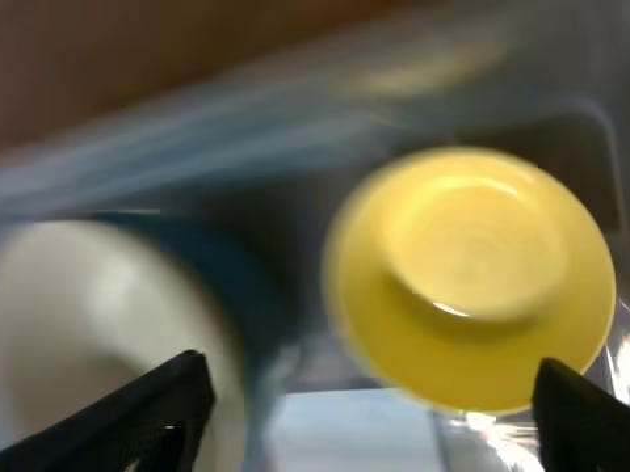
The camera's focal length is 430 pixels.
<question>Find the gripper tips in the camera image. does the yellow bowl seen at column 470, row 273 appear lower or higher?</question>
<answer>In the camera image, the yellow bowl seen at column 470, row 273 appears higher than the gripper tips.</answer>
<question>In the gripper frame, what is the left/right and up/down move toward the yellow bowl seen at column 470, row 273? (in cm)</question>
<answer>To line the gripper up with the yellow bowl seen at column 470, row 273 in its own frame, it should move 5.7 centimetres to the right and 4.7 centimetres down.</answer>
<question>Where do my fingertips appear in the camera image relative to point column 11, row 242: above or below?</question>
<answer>In the camera image, the fingertips are below point column 11, row 242.</answer>
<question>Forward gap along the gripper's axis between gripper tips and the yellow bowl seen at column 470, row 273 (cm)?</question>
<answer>Along the tool axis, the yellow bowl seen at column 470, row 273 sits beyond the tool tip by 13.5 centimetres.</answer>
